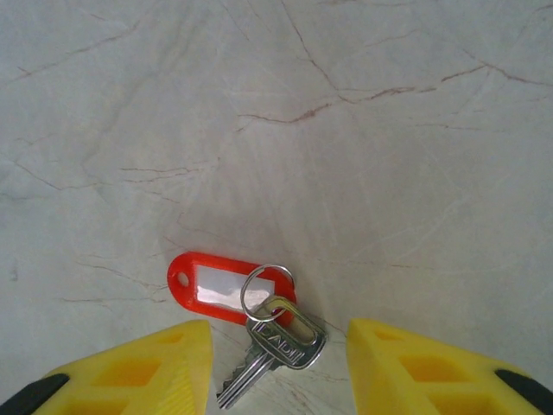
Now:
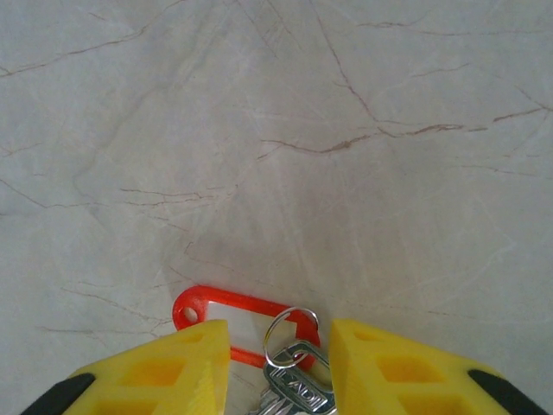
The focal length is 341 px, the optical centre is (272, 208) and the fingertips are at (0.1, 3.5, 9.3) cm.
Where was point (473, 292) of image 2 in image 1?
[432, 244]
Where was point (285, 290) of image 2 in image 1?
[264, 252]
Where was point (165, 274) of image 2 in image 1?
[161, 243]
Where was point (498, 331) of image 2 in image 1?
[458, 280]
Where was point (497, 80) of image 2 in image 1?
[442, 43]
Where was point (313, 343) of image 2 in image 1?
[290, 300]
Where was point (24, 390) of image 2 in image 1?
[45, 357]
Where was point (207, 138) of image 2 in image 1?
[192, 117]
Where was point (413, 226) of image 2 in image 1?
[374, 185]
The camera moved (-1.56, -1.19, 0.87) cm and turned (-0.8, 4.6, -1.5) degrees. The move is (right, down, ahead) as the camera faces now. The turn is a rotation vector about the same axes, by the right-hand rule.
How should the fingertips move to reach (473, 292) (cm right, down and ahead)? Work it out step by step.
Same point in image 1: (432, 244)
Lens distortion: small
Corrected for the turn = (432, 244) rotated by (0.8, -4.6, 1.5) degrees = (399, 242)
Disparity in x = 399 - 473 = -74 px
Pixels from centre = 399 - 272 = 127 px
Depth = (focal length * move right - pixels from centre * move ahead) / disparity = (341 * (-1.56) - 127 * 0.87) / (-74) = (-531.96 - 110.49) / (-74) = -642.45 / (-74) = 8.7 cm
Right of the camera = (x - centre x) * depth / focal length = (473 - 272) * 8.7 / 341 = 5.1 cm
Down from the camera = (y - centre y) * depth / focal length = (292 - 208) * 8.7 / 341 = 2.1 cm
Offset = (right, down, depth) - fingertips = (5.1, 2.1, 8.7) - (0.1, 3.5, 9.3) = (5.0, -1.4, -0.6) cm
Between the fingers? no
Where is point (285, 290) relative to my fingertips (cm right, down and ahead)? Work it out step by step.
Same point in image 1: (264, 252)
Lens distortion: small
Corrected for the turn = (264, 252) rotated by (0.8, -4.6, 1.5) degrees = (235, 247)
Disparity in x = 235 - 285 = -50 px
Pixels from centre = 235 - 272 = -37 px
Depth = (focal length * move right - pixels from centre * move ahead) / disparity = (341 * (-1.56) - (-37) * 0.87) / (-50) = (-531.96 - (-32.19)) / (-50) = -499.77 / (-50) = 10.0 cm
Right of the camera = (x - centre x) * depth / focal length = (285 - 272) * 10.0 / 341 = 0.4 cm
Down from the camera = (y - centre y) * depth / focal length = (290 - 208) * 10.0 / 341 = 2.4 cm
Offset = (right, down, depth) - fingertips = (0.4, 2.4, 10.0) - (0.1, 3.5, 9.3) = (0.3, -1.1, 0.7) cm
Between the fingers? maybe
